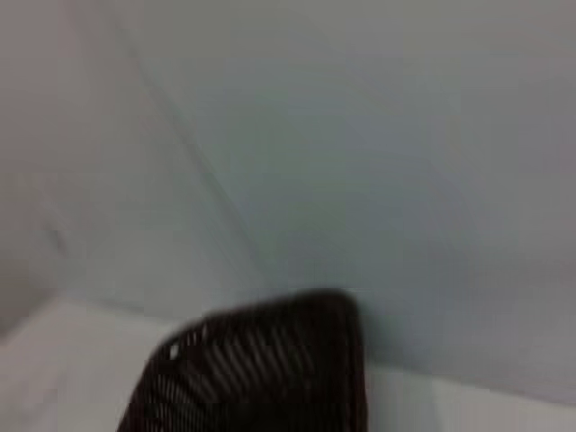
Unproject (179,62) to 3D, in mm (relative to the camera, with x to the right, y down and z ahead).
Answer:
(-83, -112, 396)

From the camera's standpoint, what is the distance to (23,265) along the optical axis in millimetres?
940

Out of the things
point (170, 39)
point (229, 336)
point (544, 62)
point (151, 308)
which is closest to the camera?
point (544, 62)

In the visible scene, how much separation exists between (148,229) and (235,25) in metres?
0.326

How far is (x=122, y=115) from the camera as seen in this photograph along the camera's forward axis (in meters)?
0.483

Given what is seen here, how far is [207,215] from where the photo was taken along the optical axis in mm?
522

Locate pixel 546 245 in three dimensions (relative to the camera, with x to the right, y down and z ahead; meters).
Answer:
(0.152, 0.017, 0.332)

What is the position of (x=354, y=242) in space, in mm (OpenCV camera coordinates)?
(47, 20, 427)

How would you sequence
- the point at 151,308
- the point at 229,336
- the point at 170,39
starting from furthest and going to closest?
the point at 151,308, the point at 229,336, the point at 170,39

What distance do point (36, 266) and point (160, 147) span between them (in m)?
0.546

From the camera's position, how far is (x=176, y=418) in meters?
0.516

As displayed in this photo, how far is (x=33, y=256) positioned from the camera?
88.6 centimetres

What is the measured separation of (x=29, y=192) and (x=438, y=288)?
1.837 ft

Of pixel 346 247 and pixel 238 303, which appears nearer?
pixel 346 247

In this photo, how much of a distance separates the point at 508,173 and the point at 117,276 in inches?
23.31

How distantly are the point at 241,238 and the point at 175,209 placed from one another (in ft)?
0.268

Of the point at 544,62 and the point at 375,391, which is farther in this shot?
the point at 375,391

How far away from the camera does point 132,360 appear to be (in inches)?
28.79

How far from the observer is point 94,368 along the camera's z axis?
2.466 ft

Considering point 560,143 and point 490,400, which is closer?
point 560,143

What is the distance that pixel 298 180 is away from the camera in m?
0.414

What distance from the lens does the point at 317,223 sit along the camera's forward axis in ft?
1.432

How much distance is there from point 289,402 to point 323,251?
16.8 cm
